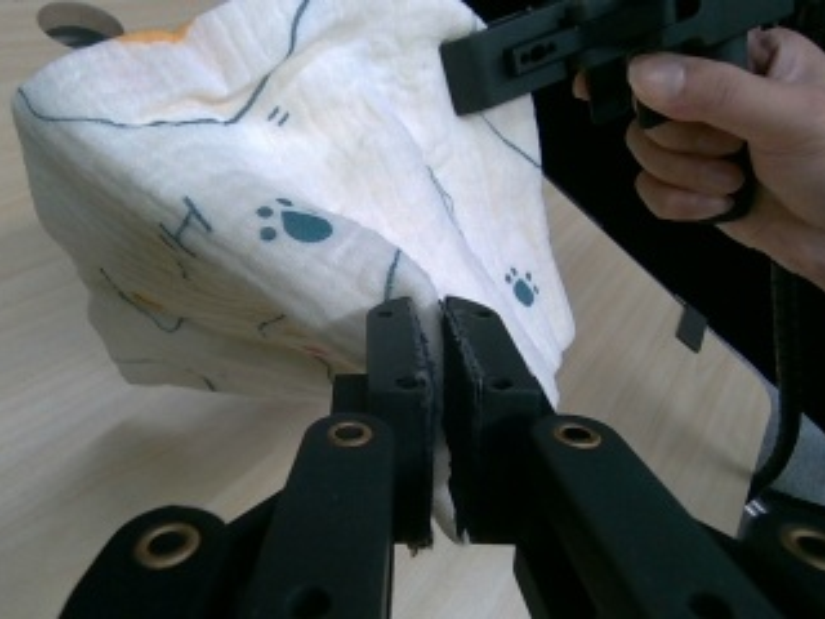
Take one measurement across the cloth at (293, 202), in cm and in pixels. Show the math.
True size ≈ 15.8 cm
Opposite edges: (34, 202), (542, 202)
Size in pixels = 542 - 34 = 508 px
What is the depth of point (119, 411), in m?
0.242
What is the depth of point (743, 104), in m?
0.185
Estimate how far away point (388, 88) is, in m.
0.167
